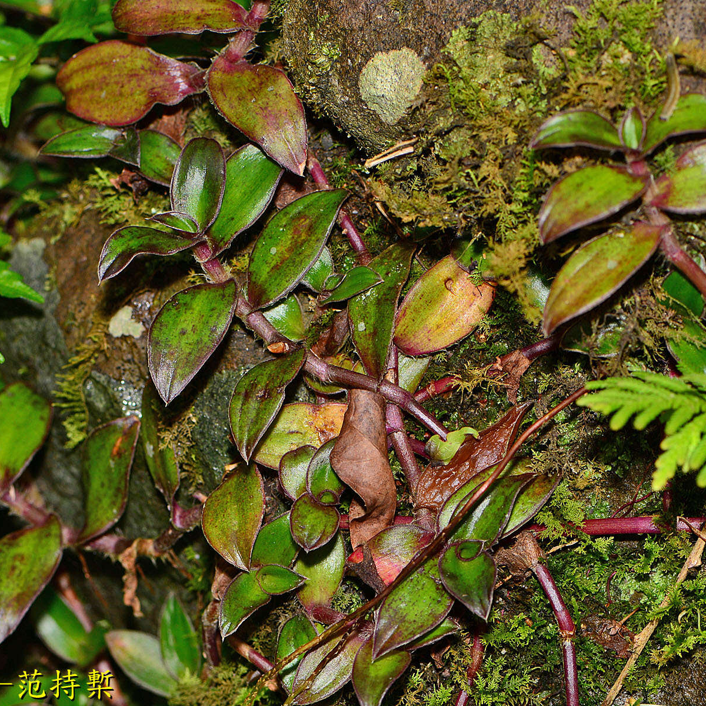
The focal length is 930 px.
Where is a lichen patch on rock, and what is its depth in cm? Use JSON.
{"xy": [392, 83], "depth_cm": 18.4}
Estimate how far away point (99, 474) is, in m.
0.219
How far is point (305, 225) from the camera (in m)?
0.190
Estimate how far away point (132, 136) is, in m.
0.207
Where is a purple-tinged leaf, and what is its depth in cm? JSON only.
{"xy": [123, 81], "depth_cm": 20.6}
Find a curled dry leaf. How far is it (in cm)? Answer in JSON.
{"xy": [365, 465], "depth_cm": 17.6}
